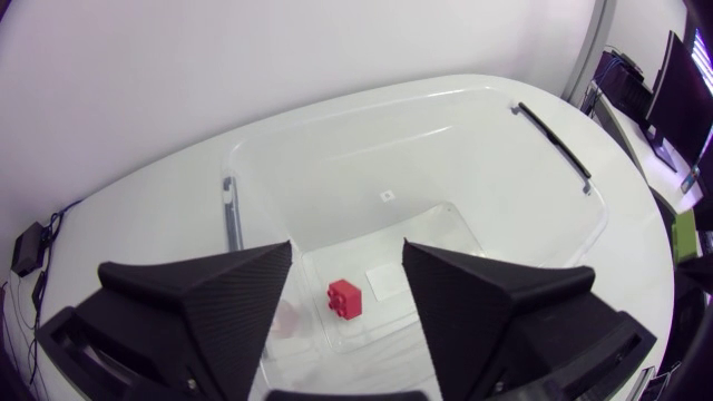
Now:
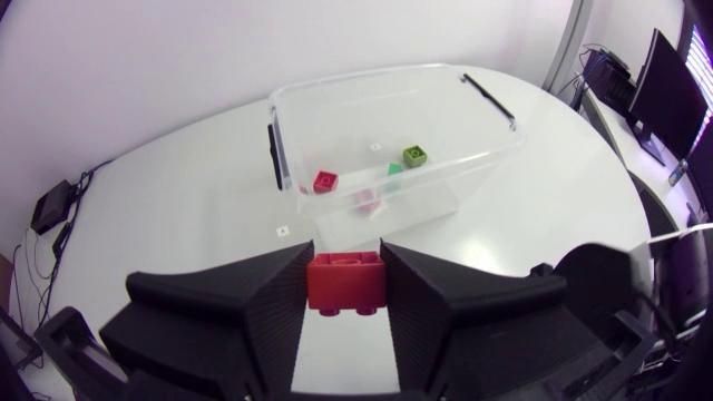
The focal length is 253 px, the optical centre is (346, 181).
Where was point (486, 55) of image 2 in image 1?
[500, 61]
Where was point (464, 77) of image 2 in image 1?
[517, 106]
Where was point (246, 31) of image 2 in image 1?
[212, 42]
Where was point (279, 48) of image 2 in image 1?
[255, 62]
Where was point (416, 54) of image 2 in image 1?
[426, 62]
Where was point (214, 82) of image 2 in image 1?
[179, 110]
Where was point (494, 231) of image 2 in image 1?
hidden
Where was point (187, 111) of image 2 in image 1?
[152, 146]
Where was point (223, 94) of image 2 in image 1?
[191, 123]
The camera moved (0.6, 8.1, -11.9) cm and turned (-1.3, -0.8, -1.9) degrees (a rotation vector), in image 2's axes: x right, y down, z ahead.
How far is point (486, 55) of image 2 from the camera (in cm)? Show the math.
In image 1: (500, 61)
Lens distortion: too large to triangulate
Depth ≈ 74.6 cm
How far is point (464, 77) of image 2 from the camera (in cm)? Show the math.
In image 1: (517, 106)
Lens distortion: too large to triangulate
Depth ≈ 31.8 cm
